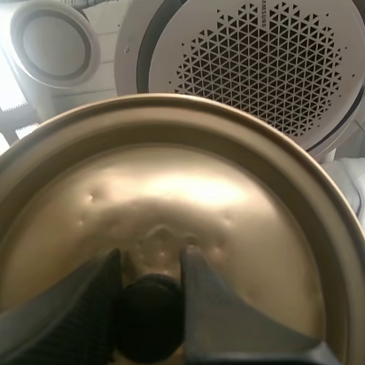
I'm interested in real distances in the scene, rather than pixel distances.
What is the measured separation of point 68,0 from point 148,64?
36.3 cm

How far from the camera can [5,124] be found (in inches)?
54.45

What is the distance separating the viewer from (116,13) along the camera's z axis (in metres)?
1.260

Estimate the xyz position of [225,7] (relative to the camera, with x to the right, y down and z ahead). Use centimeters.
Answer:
(12.8, -52.3, 100.9)

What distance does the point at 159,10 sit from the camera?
1.026 metres

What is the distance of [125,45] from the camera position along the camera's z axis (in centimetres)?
109.7

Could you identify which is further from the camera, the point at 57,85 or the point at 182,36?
the point at 57,85

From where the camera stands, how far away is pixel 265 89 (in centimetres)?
119.6

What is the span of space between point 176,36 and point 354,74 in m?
0.630

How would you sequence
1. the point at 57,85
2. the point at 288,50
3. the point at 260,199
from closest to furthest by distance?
1. the point at 260,199
2. the point at 288,50
3. the point at 57,85

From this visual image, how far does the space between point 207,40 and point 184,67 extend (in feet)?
0.377

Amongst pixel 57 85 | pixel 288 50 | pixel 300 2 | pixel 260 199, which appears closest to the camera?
pixel 260 199

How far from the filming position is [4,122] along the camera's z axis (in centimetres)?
137.6

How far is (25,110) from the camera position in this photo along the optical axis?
4.487 ft

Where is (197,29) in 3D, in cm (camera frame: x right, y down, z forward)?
(4.8, -47.5, 105.0)

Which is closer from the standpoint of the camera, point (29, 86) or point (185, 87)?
point (185, 87)

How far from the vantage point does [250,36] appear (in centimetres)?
106.7

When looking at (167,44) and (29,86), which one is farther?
(29,86)

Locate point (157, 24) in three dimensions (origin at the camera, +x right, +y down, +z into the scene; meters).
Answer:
(-0.075, -0.489, 1.051)

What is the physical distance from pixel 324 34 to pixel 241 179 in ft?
3.659

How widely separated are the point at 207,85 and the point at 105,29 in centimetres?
46.8

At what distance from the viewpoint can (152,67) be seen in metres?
1.136

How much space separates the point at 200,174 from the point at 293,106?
1.197m
